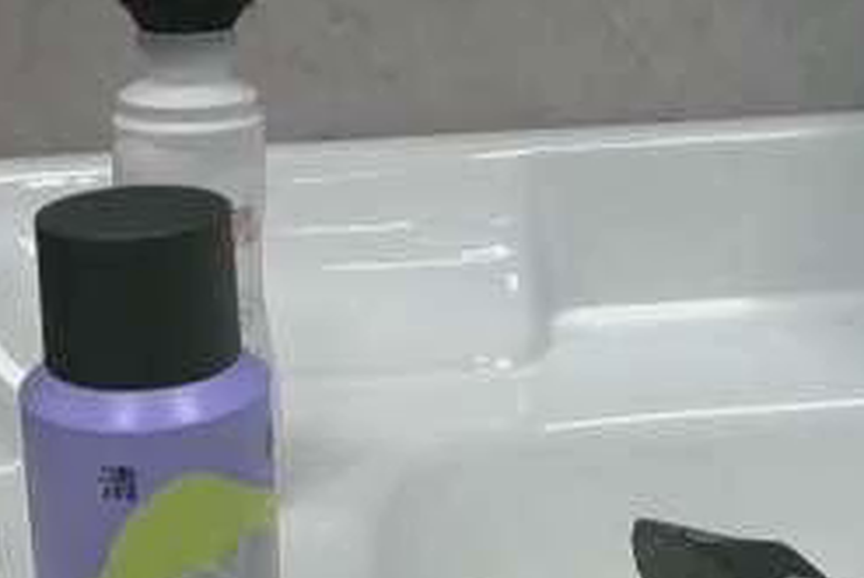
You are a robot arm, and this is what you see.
> Set the gripper width for the black cap near (134, 257): how wide is it?
30 mm
